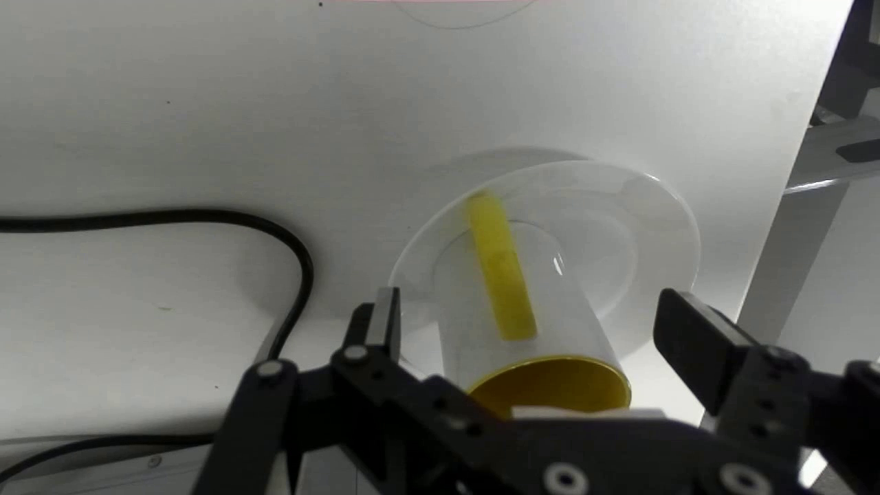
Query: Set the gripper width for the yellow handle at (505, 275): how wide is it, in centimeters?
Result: 1.6 cm
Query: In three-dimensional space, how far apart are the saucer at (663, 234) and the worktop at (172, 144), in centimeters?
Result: 25.8 cm
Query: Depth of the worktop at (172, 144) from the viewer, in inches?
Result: 8.9 in
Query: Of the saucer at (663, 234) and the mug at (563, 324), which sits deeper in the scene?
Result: the saucer
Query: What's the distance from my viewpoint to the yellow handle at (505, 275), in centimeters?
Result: 19.5 cm
